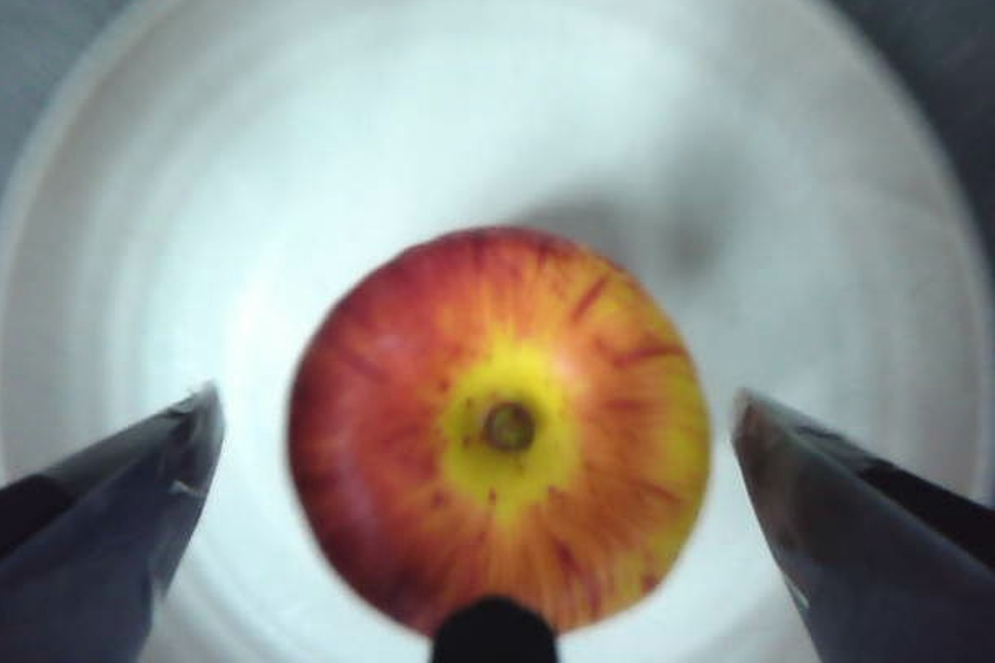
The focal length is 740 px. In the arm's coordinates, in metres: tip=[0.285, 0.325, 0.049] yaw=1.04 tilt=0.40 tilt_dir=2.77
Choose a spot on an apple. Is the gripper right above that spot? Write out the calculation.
Apple: pixel (501, 432)
Spot straight below the gripper: (481, 409)
Offset right in the image: about 0.005 m
Offset up in the image: about 0.002 m
Image right, in the arm's axes = (cos(yaw), sin(yaw)) = (cos(1.04), sin(1.04)) = (0.506, 0.862)
Image up, in the arm's axes = (-sin(yaw), cos(yaw)) = (-0.862, 0.506)
Move = offset right * image right + offset up * image up = 0.005 * (0.506, 0.862) + 0.002 * (-0.862, 0.506) = (0.001, 0.005) m
New position = tip + move = (0.285, 0.325) + (0.001, 0.005) = (0.286, 0.330) m
Distance to move = sqrt(0.001^2 + 0.005^2) = 0.005 m
Lined up (within 0.02 m)? 0.005 < 0.02, so yes
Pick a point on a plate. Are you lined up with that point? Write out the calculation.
Plate: pixel (143, 171)
Spot straight below the gripper: (481, 409)
Offset right in the image: about -0.074 m
Offset up in the image: about 0.046 m
Image right, in the arm's axes = (cos(yaw), sin(yaw)) = (cos(1.04), sin(1.04)) = (0.506, 0.862)
Image up, in the arm's axes = (-sin(yaw), cos(yaw)) = (-0.862, 0.506)
Move = offset right * image right + offset up * image up = -0.074 * (0.506, 0.862) + 0.046 * (-0.862, 0.506) = (-0.077, -0.041) m
New position = tip + move = (0.285, 0.325) + (-0.077, -0.041) = (0.208, 0.284) m
Distance to move = sqrt((-0.077)^2 + (-0.041)^2) = 0.087 m
Lined up (within 0.02 m)? 0.087 >= 0.02, so no
